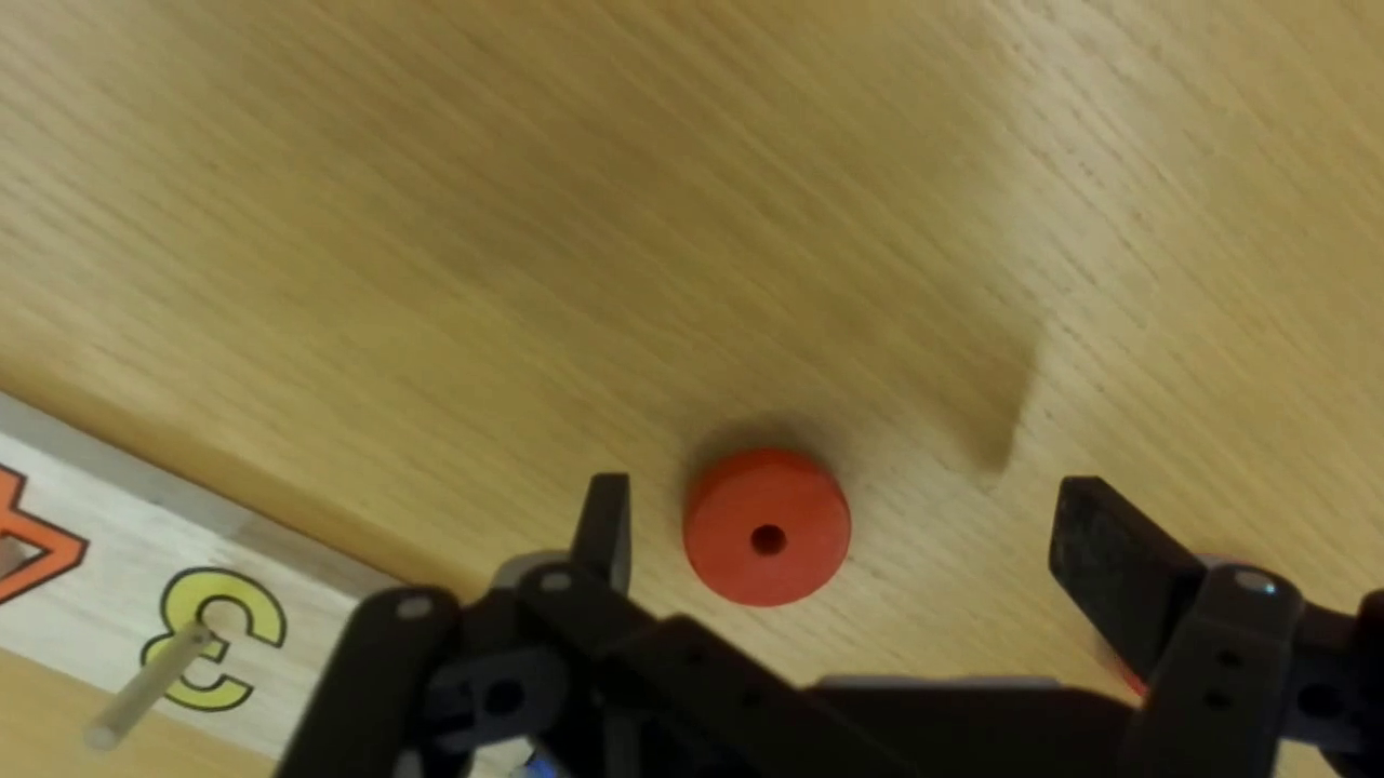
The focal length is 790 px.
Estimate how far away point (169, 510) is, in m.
0.17
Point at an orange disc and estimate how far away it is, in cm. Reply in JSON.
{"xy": [766, 522], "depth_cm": 17.0}
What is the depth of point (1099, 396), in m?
0.17
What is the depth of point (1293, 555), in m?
0.19
